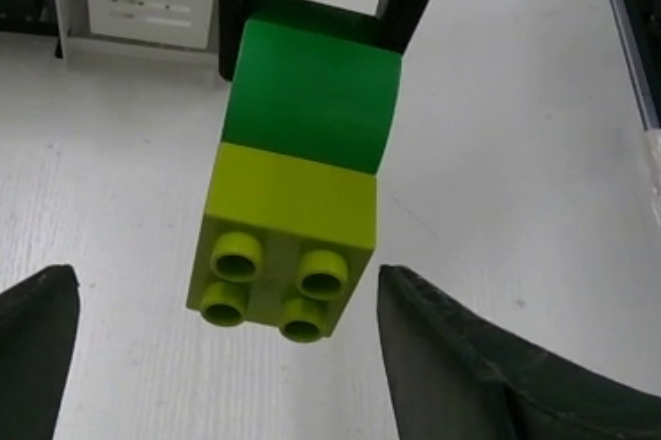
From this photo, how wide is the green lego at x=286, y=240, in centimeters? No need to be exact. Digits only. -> 3
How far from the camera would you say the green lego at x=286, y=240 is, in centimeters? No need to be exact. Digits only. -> 12
